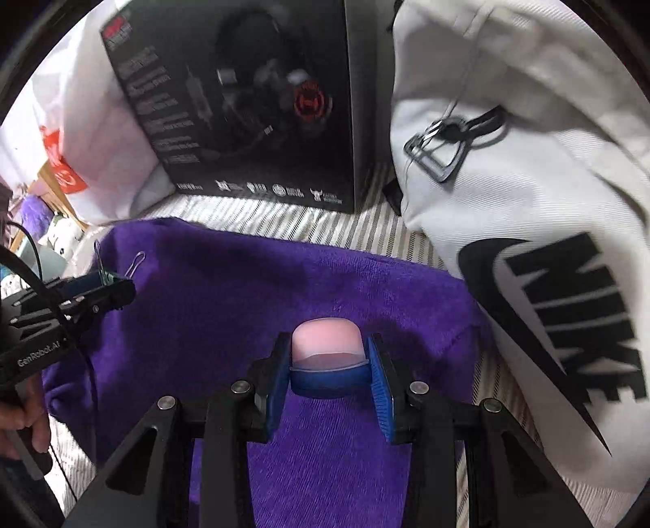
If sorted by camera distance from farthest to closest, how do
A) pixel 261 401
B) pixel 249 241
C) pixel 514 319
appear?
pixel 249 241, pixel 514 319, pixel 261 401

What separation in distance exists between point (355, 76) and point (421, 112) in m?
0.044

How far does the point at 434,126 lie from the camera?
4.34 inches

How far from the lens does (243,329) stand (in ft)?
0.526

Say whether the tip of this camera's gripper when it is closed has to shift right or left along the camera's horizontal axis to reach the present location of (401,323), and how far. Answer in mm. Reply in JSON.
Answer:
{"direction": "right", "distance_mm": 41}

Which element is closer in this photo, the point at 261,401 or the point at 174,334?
the point at 261,401

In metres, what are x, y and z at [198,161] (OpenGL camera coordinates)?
(-0.124, 0.108, -0.193)

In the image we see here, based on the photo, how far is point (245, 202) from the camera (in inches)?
8.95

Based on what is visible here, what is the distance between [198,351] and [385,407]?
14.0 centimetres

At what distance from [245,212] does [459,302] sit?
194mm

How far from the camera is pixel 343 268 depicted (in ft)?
0.464

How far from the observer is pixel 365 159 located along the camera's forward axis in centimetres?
18.5

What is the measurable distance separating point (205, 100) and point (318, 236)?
0.144 m

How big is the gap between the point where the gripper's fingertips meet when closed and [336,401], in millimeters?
37

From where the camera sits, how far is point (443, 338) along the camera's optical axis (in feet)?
0.399

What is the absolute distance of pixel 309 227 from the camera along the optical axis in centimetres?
20.5

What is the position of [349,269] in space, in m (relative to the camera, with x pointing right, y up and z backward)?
(0.011, 0.004, -0.141)

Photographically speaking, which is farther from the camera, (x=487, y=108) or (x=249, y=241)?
(x=249, y=241)

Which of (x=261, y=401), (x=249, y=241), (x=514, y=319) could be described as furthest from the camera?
(x=249, y=241)

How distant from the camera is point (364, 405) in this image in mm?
130

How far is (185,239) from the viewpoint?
16.7 cm

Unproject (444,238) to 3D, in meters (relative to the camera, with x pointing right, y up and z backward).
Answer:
(0.065, 0.021, -0.130)

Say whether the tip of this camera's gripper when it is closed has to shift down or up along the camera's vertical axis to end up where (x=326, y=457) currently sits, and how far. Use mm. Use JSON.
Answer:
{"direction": "down", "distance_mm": 68}

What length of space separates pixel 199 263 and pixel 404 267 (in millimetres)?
148

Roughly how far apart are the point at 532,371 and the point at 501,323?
32mm

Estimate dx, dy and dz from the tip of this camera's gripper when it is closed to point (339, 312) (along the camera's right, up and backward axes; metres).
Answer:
(0.004, 0.014, -0.025)
